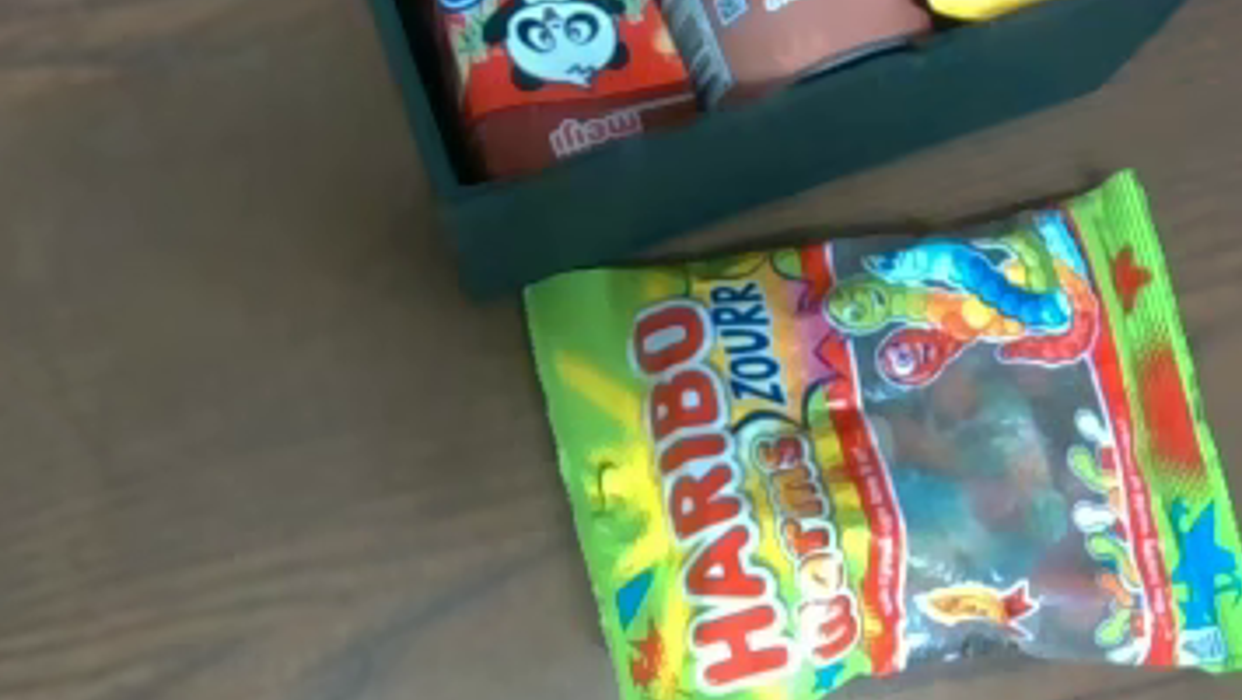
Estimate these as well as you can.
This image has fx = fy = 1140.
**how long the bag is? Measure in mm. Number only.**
176

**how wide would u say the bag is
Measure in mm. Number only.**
117

